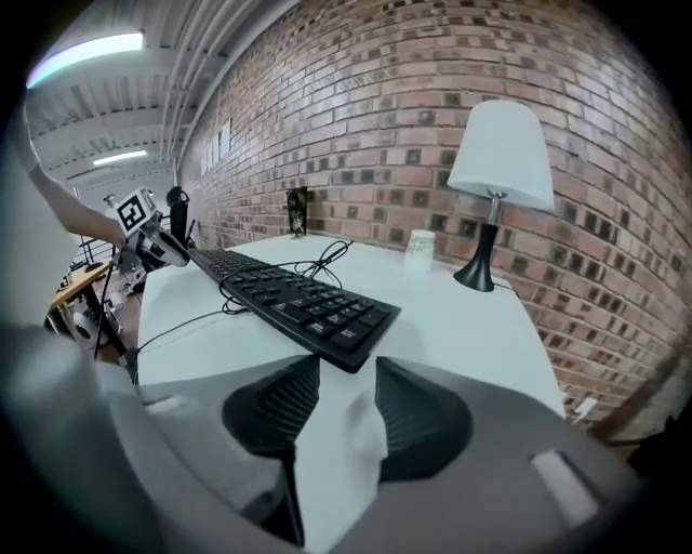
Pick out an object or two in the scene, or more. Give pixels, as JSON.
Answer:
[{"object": "keyboard", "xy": [291, 303]}]

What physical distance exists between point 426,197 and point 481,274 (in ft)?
0.849

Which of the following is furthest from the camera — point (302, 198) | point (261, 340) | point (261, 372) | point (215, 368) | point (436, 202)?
point (302, 198)

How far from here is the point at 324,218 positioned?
25.13 inches

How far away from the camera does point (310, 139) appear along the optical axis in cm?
54.3

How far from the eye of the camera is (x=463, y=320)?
207 millimetres

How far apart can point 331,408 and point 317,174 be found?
27.88 inches

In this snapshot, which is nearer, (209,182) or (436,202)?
(436,202)

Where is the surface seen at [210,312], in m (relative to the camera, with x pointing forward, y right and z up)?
(0.196, -0.202, -0.053)

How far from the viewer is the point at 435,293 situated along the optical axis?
0.908 feet

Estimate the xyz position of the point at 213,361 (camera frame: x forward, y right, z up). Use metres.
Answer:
(0.128, -0.137, -0.088)

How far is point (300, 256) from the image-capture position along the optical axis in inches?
16.76

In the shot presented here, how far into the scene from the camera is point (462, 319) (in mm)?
209

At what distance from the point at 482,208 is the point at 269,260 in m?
0.575

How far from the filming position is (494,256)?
0.355m

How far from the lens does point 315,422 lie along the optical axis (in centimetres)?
9.6

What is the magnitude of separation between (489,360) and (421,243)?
0.263m

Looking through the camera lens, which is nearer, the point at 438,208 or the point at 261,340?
the point at 261,340
